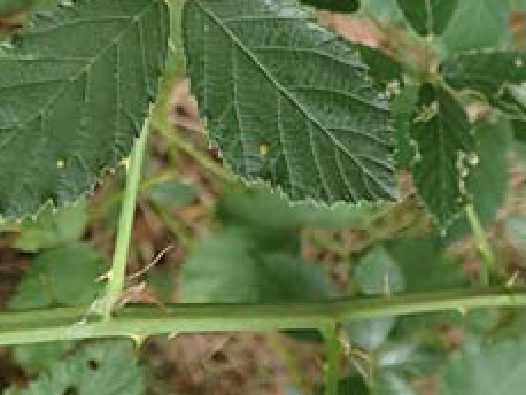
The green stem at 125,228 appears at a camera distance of 50 centimetres.
